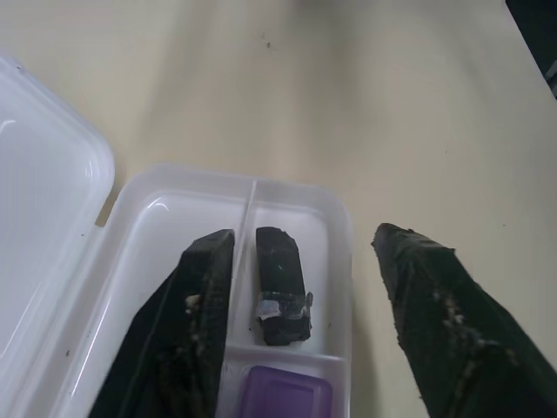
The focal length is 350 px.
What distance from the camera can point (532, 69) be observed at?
21.2 centimetres

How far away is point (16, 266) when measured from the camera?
12.9cm

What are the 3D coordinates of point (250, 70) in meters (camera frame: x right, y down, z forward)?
(-0.016, -0.080, 0.196)

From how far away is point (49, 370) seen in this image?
4.42 inches

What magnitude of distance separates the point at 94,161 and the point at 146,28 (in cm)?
10.9

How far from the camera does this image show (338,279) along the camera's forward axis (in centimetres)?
13.1

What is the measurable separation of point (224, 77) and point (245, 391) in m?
0.16

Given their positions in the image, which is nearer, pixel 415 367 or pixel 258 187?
pixel 415 367

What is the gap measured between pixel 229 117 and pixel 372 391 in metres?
0.14

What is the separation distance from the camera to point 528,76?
0.684ft

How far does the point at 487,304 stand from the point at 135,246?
12.1 cm

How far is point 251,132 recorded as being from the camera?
17.1cm

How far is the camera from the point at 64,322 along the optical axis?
120mm

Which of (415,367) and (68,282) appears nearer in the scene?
(415,367)

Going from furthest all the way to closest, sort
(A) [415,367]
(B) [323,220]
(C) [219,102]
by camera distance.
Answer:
(C) [219,102]
(B) [323,220]
(A) [415,367]

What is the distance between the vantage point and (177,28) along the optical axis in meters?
0.21

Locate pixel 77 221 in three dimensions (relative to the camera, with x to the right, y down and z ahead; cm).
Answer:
(-8.3, 0.5, 14.0)

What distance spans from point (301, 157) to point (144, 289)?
0.295 ft

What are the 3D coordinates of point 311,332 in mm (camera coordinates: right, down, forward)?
(12, 43, 121)

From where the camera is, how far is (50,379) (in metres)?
0.11

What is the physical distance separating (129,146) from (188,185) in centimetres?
3.7

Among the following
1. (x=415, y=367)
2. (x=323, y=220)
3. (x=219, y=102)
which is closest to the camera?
(x=415, y=367)
